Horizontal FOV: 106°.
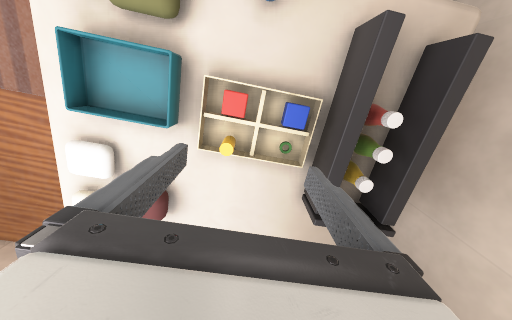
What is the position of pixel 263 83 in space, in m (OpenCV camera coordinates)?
(0.015, -0.150, 0.380)

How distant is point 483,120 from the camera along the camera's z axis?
1.486 feet

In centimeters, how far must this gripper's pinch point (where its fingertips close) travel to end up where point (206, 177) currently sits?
26.3

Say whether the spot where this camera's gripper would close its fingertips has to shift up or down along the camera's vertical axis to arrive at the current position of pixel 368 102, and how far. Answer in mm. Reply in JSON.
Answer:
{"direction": "up", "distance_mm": 97}

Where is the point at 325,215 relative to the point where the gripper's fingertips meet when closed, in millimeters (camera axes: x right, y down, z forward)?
(64, 38, -52)

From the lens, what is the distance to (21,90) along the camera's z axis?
45.00 inches

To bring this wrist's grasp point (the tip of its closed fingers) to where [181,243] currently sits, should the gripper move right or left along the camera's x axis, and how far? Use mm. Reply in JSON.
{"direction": "left", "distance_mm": 17}

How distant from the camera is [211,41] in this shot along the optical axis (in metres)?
0.353

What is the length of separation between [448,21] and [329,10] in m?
0.218

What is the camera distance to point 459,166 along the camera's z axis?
48.5 centimetres

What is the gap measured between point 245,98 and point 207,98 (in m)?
0.081

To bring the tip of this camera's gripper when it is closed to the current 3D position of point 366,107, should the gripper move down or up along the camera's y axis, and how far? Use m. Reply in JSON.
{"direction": "up", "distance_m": 0.090}

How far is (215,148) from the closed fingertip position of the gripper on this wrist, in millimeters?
214

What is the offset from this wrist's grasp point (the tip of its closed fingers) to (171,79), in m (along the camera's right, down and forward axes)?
(-0.135, -0.143, 0.122)

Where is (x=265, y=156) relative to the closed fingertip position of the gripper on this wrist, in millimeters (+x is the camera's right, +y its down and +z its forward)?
(29, -14, 213)

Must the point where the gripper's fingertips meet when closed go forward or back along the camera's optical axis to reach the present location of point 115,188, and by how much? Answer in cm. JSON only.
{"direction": "back", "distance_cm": 10.3}

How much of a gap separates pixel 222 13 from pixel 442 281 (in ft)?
2.533

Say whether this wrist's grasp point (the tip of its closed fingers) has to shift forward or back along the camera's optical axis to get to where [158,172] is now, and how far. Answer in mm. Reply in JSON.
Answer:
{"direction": "back", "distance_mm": 73}

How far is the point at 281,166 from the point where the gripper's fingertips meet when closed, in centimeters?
24.2

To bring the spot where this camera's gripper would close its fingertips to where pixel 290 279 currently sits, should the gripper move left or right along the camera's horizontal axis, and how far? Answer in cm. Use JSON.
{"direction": "right", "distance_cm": 1.9}
